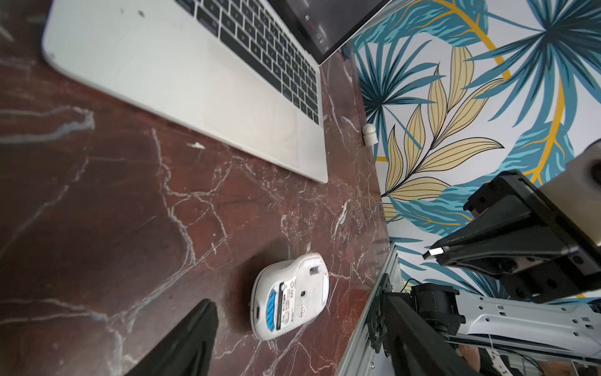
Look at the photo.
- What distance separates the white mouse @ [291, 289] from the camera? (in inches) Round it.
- 8 inches
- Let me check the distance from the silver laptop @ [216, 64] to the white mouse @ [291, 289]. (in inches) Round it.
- 8 inches
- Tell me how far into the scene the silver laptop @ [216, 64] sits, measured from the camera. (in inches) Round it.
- 8 inches
